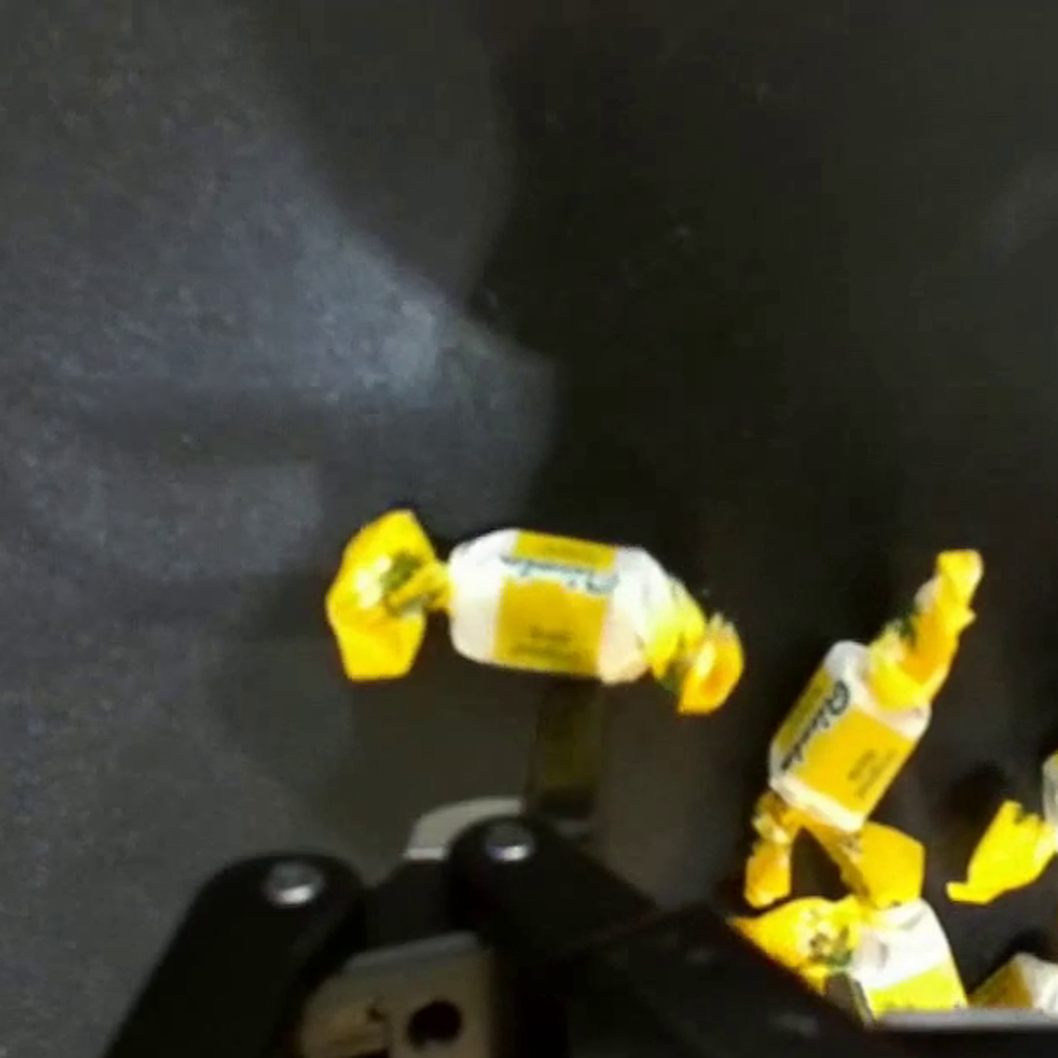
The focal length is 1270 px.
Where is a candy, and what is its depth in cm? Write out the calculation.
Position in the image: (565, 606)
Edge pixels: (329, 590), (734, 630)
Size in the image = sqrt((734 - 329)**2 + (630 - 590)**2) = 407 px
Real size ~ 5.1 cm
Depth = focal length * real size / size in the image = 1270 * 5.1 / 407 = 15.9 cm
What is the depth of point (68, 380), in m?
0.15
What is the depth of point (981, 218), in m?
0.16
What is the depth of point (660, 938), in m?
0.10
